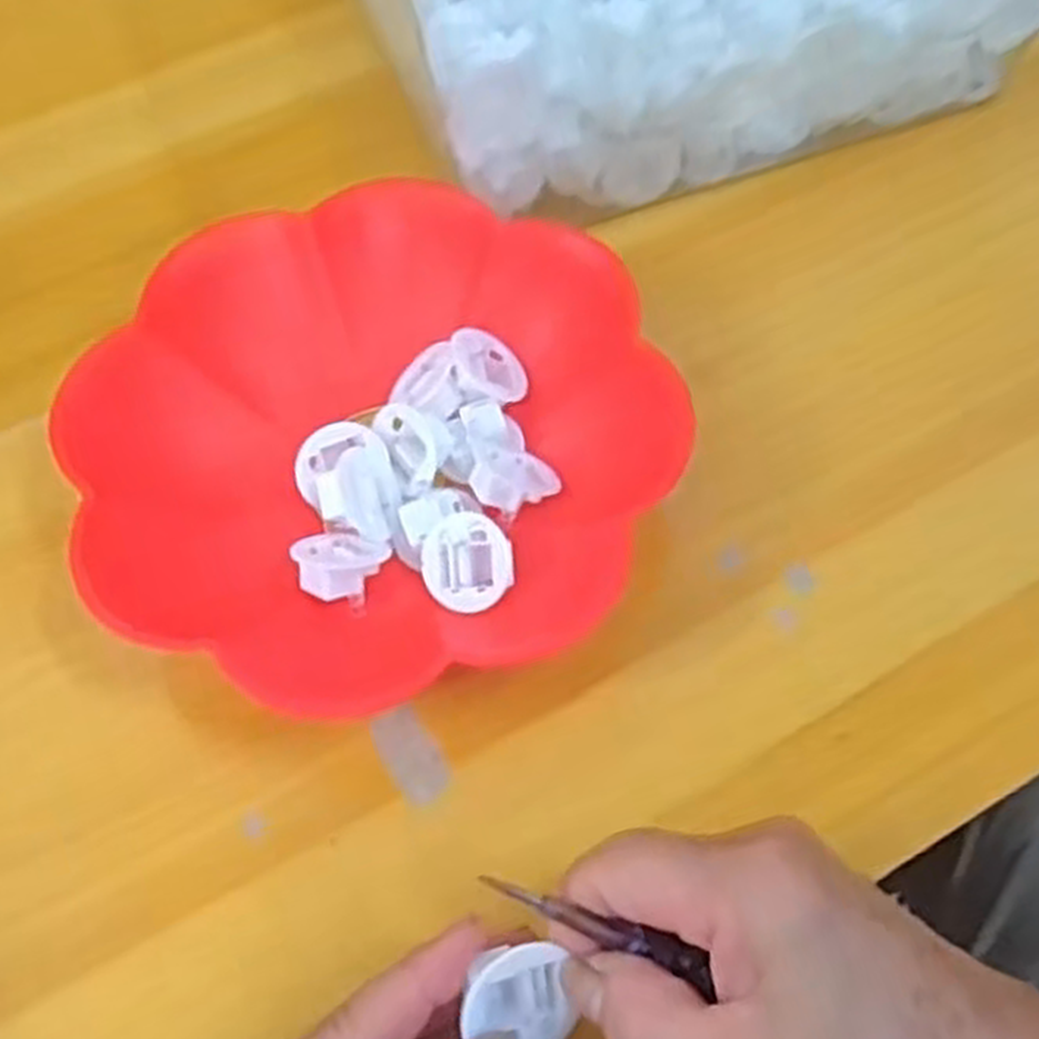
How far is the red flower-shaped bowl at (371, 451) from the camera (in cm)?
38.2
